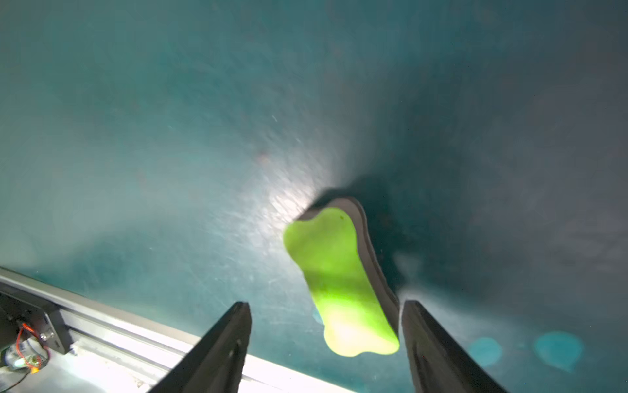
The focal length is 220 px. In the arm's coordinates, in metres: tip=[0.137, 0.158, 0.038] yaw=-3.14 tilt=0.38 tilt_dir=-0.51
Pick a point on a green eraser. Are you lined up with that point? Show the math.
Green eraser: at (325, 239)
Spot straight below the gripper: (332, 309)
Error right in the picture ≈ -0.004 m
Error up in the picture ≈ 0.031 m
Picture right, in the arm's axes = (cos(yaw), sin(yaw)) = (cos(-3.14), sin(-3.14)) = (-1.000, -0.002)
Picture up, in the arm's axes = (-sin(yaw), cos(yaw)) = (0.002, -1.000)
Move = error right × picture right + error up × picture up = -0.004 × (-1.000, -0.002) + 0.031 × (0.002, -1.000) = (0.004, -0.031) m
Target = tip + move = (0.137, 0.158) + (0.004, -0.031) = (0.141, 0.127) m
Distance to move = √(0.004² + (-0.031)²) = 0.031 m
Lined up (within 0.02 m)? 0.031 ≥ 0.02, so no
